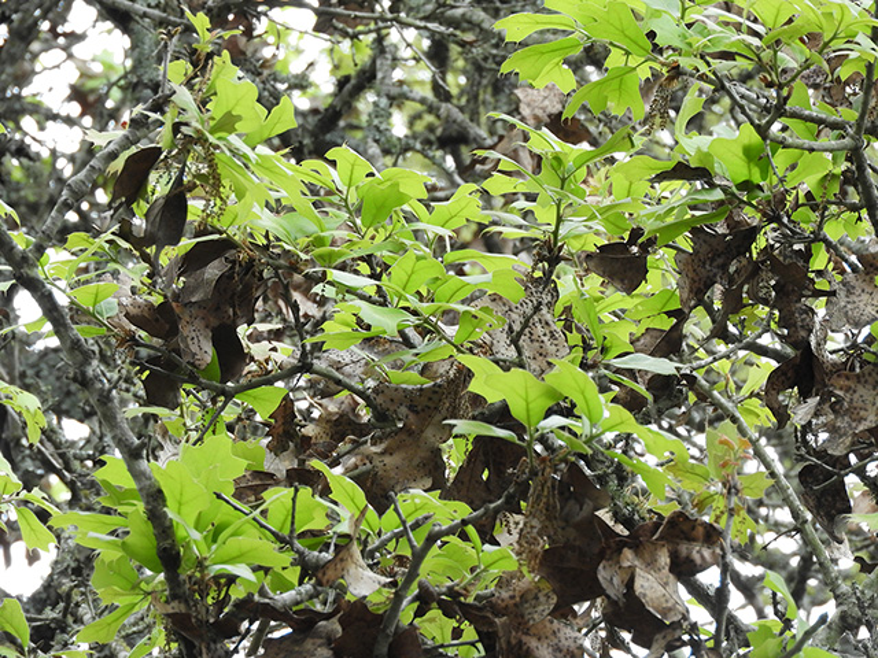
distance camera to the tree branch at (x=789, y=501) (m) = 1.34
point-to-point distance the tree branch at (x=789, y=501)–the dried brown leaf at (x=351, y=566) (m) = 0.47
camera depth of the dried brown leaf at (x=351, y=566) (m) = 1.08
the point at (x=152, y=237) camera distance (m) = 1.20
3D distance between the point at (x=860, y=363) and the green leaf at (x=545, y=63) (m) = 0.40
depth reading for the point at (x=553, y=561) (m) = 1.09
